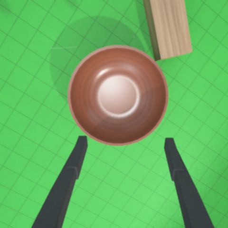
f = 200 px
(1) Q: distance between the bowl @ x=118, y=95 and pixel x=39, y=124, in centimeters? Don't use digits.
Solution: Eleven centimetres.
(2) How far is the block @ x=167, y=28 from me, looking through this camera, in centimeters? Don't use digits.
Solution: Twenty-two centimetres.
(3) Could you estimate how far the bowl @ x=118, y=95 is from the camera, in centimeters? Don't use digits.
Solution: Twenty-six centimetres.
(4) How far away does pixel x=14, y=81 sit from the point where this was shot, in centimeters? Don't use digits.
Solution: Twenty-six centimetres.
